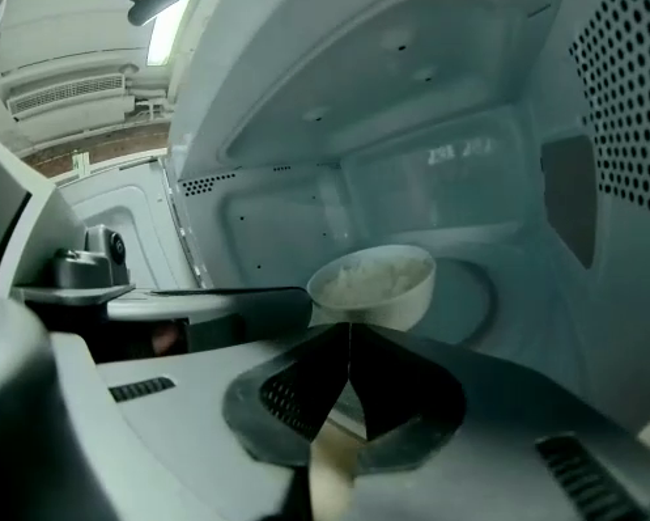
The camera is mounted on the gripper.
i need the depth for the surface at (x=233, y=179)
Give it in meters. 0.208 meters
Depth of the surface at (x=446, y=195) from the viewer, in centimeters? 24.2 centimeters
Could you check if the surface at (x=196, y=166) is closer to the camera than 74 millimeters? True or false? false
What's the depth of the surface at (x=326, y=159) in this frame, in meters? 0.291 meters
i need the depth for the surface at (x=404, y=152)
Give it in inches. 9.9 inches
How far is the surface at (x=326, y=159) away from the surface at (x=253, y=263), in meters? 0.196 meters
